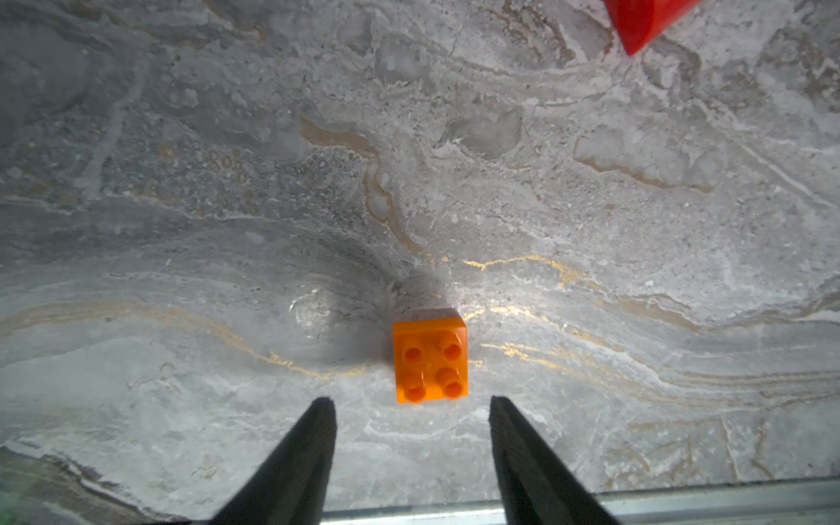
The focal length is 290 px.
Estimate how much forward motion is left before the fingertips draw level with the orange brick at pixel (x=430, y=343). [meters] 0.031
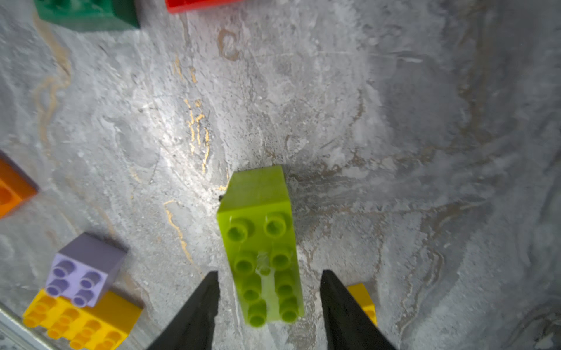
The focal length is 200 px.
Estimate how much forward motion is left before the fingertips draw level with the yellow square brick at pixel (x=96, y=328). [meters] 0.014
